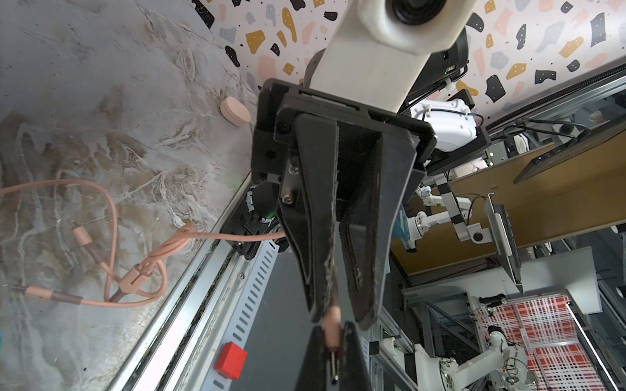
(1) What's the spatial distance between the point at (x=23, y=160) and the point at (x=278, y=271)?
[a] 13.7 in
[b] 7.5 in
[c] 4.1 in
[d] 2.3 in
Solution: a
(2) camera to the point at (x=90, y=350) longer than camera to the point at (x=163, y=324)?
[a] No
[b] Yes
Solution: a
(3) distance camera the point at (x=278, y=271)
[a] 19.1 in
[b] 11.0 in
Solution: a
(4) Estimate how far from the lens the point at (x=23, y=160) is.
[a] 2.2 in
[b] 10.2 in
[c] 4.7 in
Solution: b
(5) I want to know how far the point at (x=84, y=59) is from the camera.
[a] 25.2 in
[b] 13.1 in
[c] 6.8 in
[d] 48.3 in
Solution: b
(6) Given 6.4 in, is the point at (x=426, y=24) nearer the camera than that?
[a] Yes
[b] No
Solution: a
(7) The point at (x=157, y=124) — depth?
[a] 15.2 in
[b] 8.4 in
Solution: a
